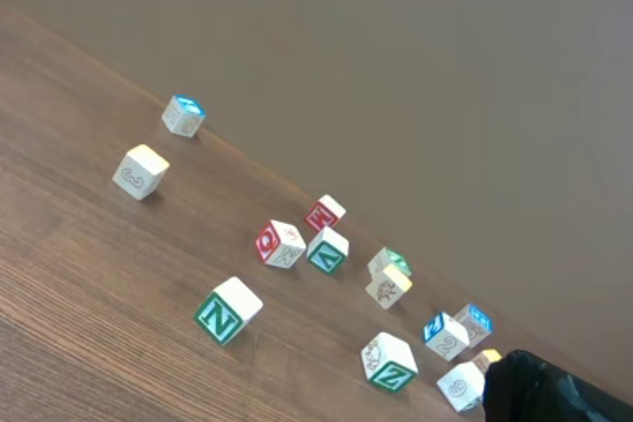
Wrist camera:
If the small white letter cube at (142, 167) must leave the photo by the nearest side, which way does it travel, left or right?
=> left
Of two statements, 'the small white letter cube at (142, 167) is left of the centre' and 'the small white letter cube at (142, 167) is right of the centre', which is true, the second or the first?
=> the first
